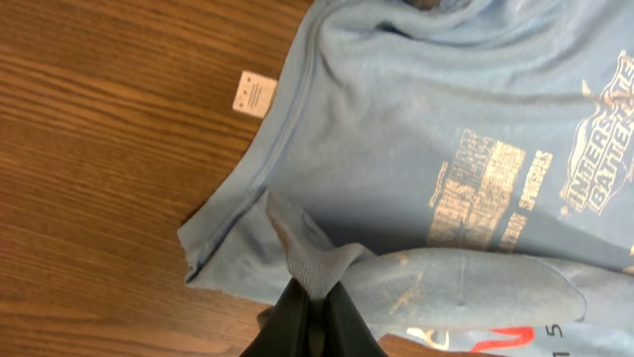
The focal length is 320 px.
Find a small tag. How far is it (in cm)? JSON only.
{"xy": [256, 85], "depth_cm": 21.5}
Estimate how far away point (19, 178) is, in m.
0.213
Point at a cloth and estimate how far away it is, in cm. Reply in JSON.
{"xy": [441, 150], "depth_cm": 22.7}
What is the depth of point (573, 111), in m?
0.229
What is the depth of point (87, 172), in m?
0.215
